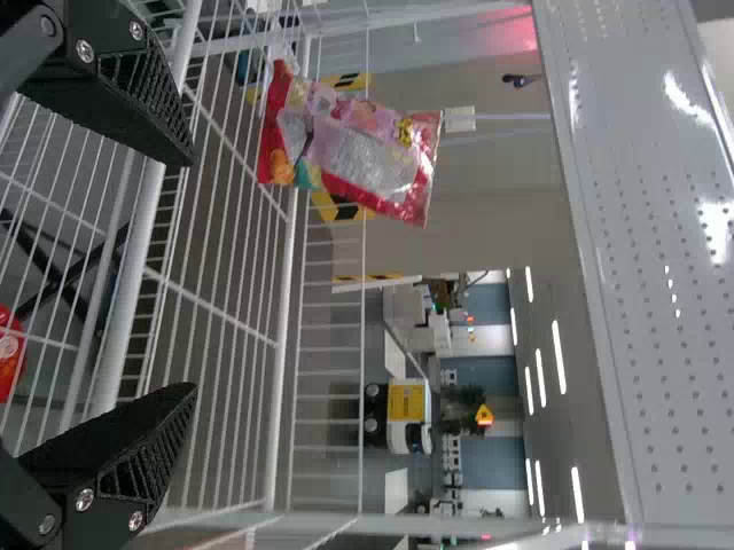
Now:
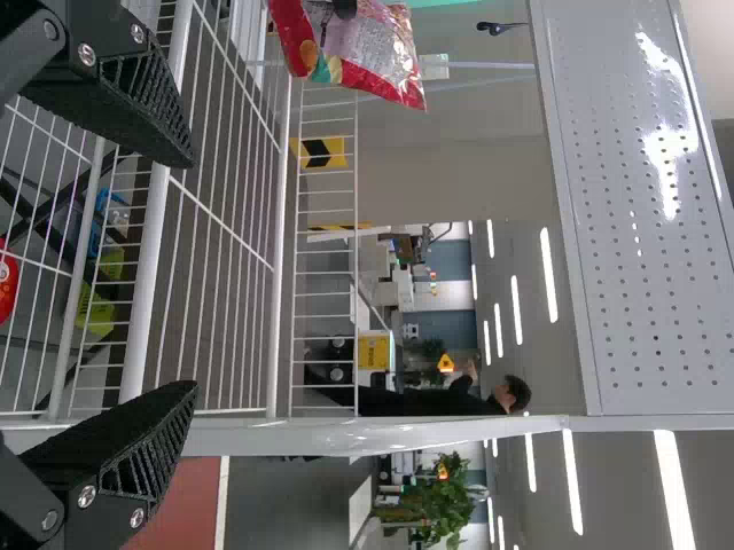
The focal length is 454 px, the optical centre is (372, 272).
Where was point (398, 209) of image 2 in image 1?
[428, 258]
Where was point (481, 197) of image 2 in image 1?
[513, 246]
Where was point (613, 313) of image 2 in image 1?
[650, 399]
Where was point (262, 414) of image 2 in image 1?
[258, 507]
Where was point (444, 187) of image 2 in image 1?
[474, 236]
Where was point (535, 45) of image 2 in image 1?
[551, 104]
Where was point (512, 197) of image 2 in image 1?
[546, 245]
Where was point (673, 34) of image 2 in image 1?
[702, 86]
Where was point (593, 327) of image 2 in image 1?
[628, 415]
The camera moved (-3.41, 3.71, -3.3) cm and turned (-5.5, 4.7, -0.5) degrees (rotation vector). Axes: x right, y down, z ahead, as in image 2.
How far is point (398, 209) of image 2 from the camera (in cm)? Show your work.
Same point in image 1: (428, 258)
Lens distortion: small
With the camera's turn undone = (428, 258) rotated by (5.5, -4.7, 0.5) degrees = (391, 215)
Disparity in x = 391 − 398 = -7 px, too small to triangulate
Depth by eye ≈ 227.6 cm
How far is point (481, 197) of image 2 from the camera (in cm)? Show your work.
Same point in image 1: (513, 246)
Lens distortion: small
With the camera's turn undone = (513, 246) rotated by (5.5, -4.7, 0.5) degrees = (475, 204)
Disparity in y = 204 − 197 = 7 px, too small to triangulate
Depth by eye ≈ 216.6 cm
